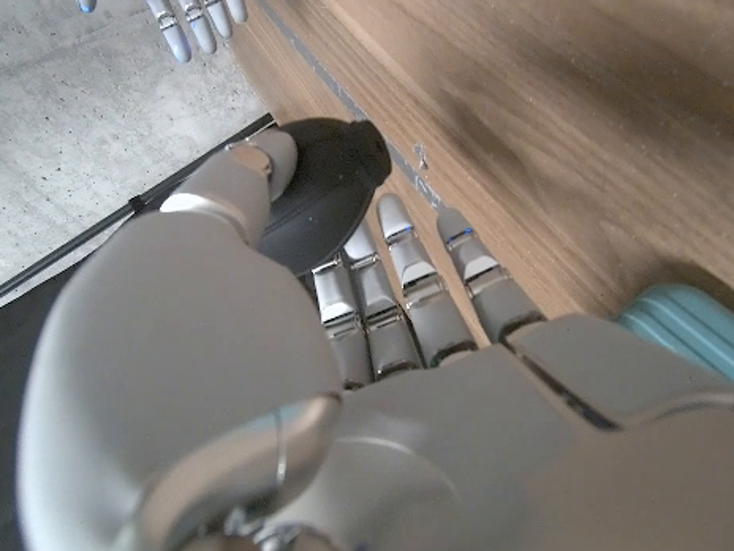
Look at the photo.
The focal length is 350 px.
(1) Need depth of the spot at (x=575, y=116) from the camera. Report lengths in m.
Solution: 0.176m
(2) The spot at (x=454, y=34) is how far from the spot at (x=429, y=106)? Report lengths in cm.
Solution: 5.5cm
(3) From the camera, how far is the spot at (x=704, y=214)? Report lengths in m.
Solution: 0.149m
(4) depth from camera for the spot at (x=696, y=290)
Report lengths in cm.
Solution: 15.6cm
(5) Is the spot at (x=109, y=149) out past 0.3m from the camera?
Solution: yes
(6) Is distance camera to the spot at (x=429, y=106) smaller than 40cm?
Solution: yes
